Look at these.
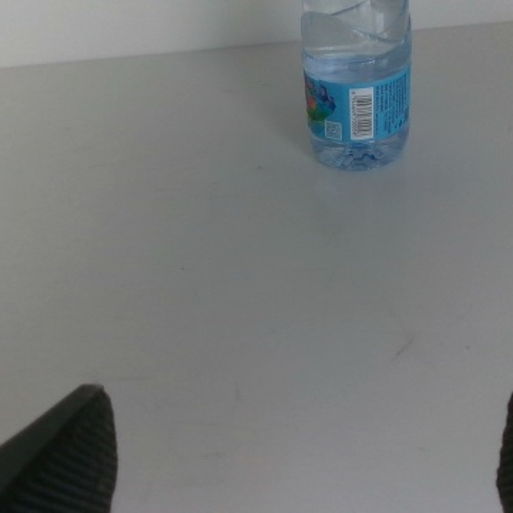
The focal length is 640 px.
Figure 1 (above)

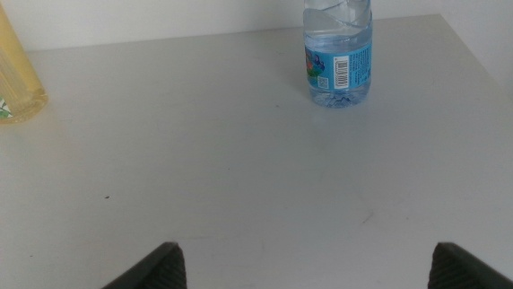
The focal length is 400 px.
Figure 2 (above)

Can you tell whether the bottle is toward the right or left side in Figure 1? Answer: Right
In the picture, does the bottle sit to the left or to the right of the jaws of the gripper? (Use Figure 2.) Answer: Right
